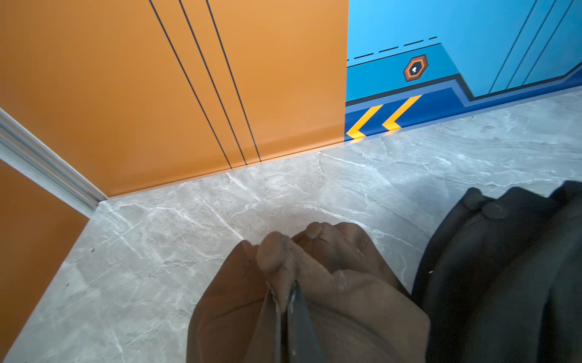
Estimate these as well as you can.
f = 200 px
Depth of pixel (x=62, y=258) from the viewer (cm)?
41.6

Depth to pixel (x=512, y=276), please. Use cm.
14.3

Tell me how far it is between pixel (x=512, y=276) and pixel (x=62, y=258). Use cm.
67.7

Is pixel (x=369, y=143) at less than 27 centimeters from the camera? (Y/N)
N

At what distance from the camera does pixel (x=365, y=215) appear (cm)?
32.7

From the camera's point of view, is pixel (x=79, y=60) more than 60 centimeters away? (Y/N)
N

